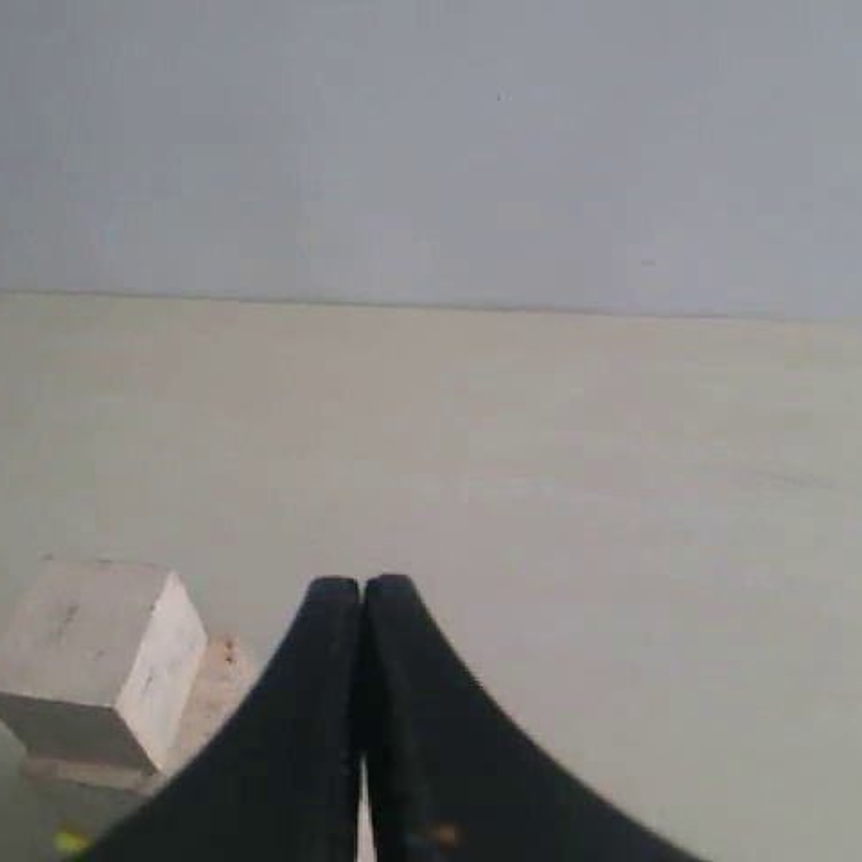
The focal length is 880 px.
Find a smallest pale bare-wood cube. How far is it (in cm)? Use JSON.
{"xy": [92, 672], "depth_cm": 21.4}
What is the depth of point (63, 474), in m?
0.57
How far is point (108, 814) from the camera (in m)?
0.25
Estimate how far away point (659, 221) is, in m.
0.55
